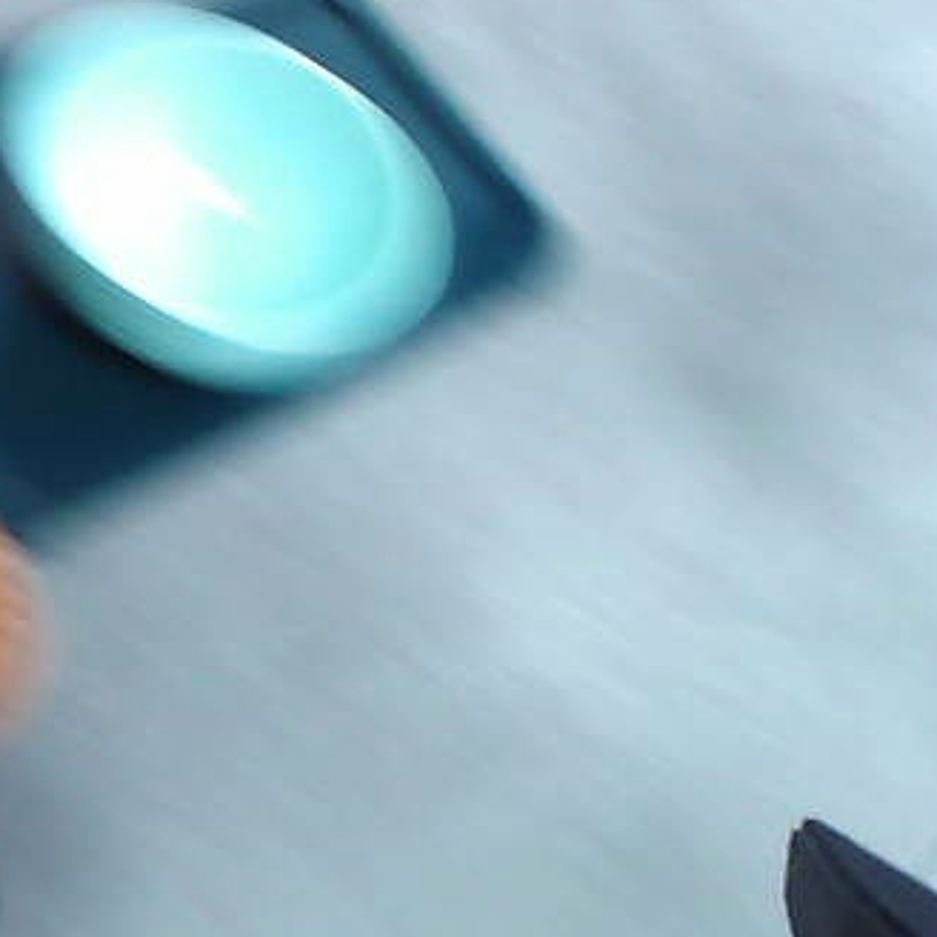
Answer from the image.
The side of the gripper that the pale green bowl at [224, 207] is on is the left.
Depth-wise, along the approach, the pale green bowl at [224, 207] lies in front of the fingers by 338 mm.
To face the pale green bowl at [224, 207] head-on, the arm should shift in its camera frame up.
